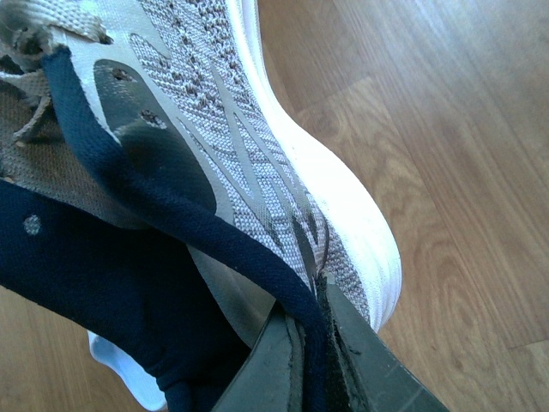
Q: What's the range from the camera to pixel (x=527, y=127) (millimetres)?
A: 375 mm
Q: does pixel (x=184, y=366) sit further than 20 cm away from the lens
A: no
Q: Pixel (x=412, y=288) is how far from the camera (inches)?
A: 15.7 in
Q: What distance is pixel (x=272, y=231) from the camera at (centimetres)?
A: 9.1 cm
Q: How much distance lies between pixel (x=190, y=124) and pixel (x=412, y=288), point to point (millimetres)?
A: 373 mm
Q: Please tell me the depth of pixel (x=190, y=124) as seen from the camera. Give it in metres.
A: 0.098 m
